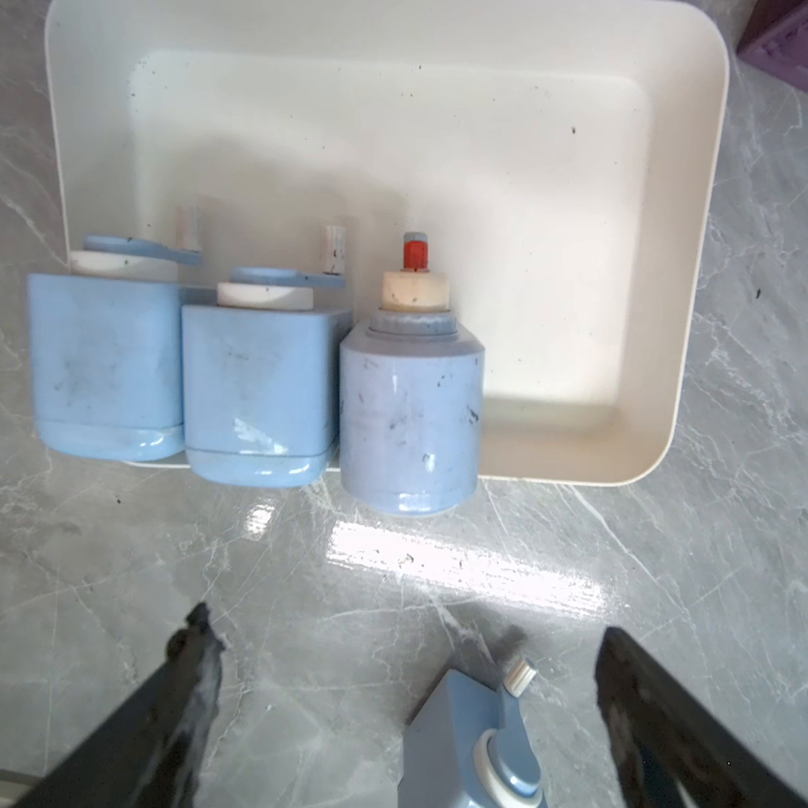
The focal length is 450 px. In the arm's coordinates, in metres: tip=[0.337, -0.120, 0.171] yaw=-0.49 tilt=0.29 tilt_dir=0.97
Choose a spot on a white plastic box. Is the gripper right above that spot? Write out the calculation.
White plastic box: pixel (514, 127)
Going straight down, the gripper lands at: (407, 514)
Error right in the picture ≈ 0.054 m
Error up in the picture ≈ 0.148 m
Picture right, in the arm's axes = (cos(yaw), sin(yaw)) = (cos(-0.49), sin(-0.49)) = (0.882, -0.471)
Picture up, in the arm's axes = (-sin(yaw), cos(yaw)) = (0.471, 0.882)
Move = error right × picture right + error up × picture up = 0.054 × (0.882, -0.471) + 0.148 × (0.471, 0.882) = (0.117, 0.105) m
Goal = tip + move = (0.337, -0.120) + (0.117, 0.105) = (0.454, -0.015) m
Length of the move = √(0.117² + 0.105²) = 0.157 m
Lined up (within 0.02 m)? 0.157 ≥ 0.02, so no
